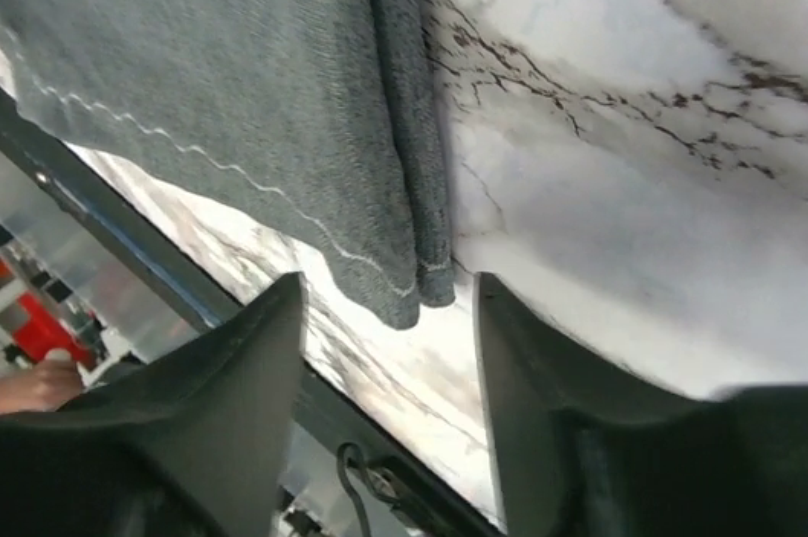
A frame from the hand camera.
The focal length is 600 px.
Looking down the gripper's axis, the fingertips are behind the grey cloth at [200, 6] by 0.073 m.
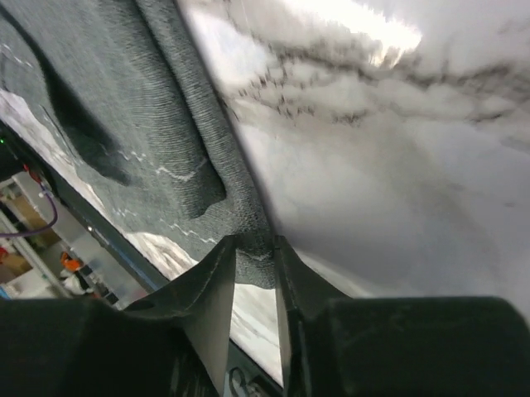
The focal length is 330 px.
Looking down the gripper's axis, the fingertips are behind the grey cloth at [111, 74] by 0.062 m.
